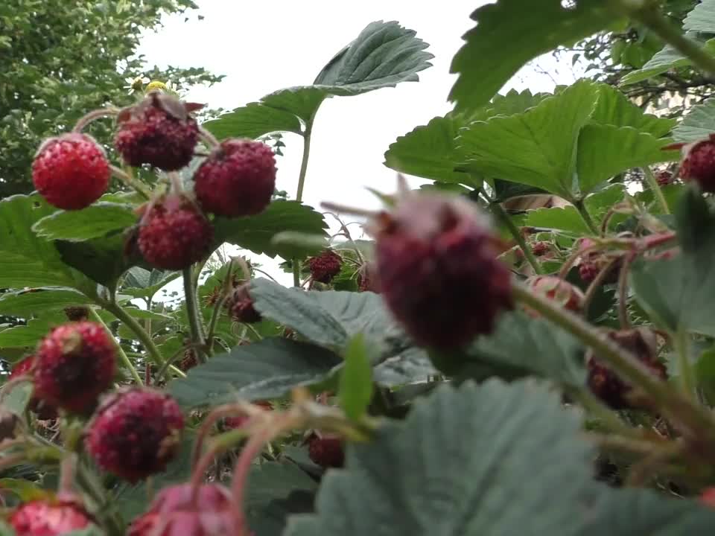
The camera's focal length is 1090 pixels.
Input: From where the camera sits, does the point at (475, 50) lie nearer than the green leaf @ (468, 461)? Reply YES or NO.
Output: NO.
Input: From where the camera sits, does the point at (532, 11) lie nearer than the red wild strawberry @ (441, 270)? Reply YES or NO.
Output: NO.
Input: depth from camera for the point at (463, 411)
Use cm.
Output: 11.5
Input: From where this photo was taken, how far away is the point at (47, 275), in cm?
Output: 23.7
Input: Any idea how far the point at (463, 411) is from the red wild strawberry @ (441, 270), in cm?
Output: 2.1
